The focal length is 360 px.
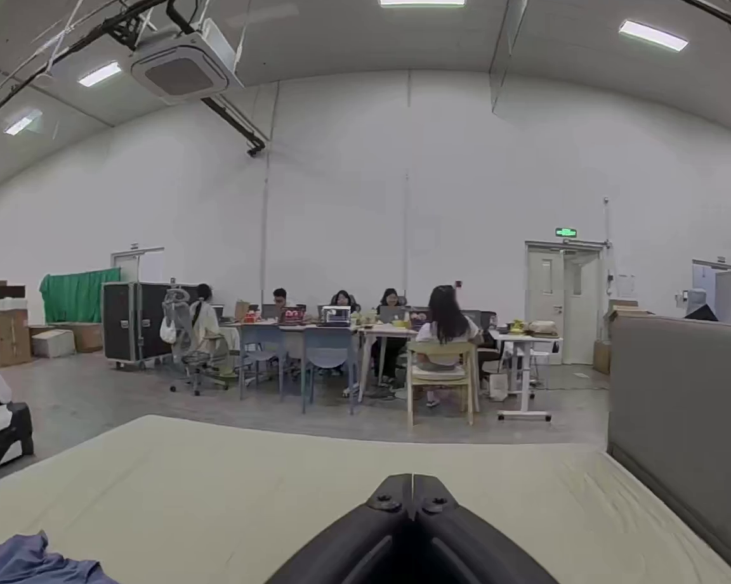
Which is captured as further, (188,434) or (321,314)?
(321,314)

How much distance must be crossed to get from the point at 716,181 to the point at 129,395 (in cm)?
1078.9

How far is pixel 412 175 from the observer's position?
6.08 m

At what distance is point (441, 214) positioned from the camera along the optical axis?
5975mm

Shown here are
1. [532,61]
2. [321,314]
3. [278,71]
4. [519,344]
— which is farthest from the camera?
[278,71]

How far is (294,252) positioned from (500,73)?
4705 mm

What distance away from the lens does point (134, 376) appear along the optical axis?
446.5 cm

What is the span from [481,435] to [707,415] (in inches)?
87.68

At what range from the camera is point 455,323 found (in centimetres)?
273.0

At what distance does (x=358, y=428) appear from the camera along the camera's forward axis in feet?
9.27

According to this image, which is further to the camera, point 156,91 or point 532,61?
point 532,61

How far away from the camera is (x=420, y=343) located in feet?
9.69

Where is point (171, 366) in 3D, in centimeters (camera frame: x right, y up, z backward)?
(-314.1, -110.7, -521.8)

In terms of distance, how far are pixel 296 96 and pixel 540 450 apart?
7.32m

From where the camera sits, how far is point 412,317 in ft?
11.90

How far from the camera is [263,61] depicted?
591.4 centimetres

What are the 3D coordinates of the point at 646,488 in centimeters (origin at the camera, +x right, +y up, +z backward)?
(81.0, -56.2, -72.3)

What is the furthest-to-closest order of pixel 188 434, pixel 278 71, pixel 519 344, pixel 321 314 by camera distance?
pixel 278 71, pixel 321 314, pixel 519 344, pixel 188 434

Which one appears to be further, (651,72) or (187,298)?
(651,72)

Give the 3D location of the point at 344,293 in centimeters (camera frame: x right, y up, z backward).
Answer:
(-30.5, -2.5, -532.0)

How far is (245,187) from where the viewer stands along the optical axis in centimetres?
661.2

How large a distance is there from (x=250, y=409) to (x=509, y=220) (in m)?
4.95

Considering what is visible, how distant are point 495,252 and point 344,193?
2806 millimetres
